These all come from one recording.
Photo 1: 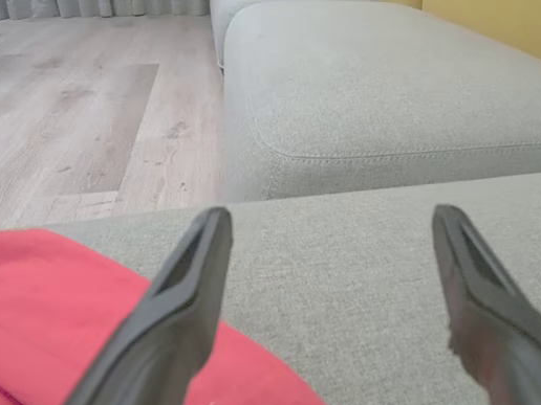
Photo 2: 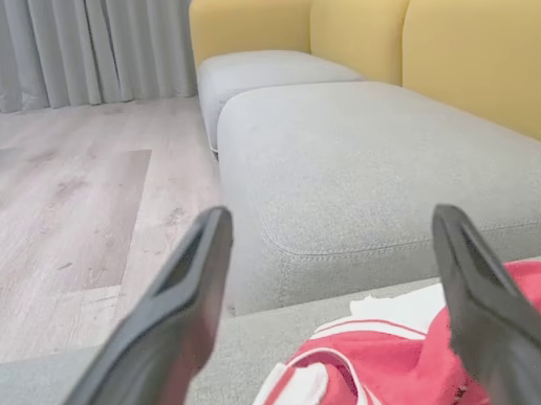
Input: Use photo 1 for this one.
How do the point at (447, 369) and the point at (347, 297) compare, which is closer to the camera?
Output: the point at (447, 369)
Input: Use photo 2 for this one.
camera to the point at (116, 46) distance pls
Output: 334cm
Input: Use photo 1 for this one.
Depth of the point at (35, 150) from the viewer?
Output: 142cm
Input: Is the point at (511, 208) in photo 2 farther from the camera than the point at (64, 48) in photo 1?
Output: no
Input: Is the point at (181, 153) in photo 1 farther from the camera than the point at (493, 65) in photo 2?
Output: yes
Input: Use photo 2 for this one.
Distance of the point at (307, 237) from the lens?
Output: 60cm
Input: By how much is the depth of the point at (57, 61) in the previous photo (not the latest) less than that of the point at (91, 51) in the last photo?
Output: 106cm
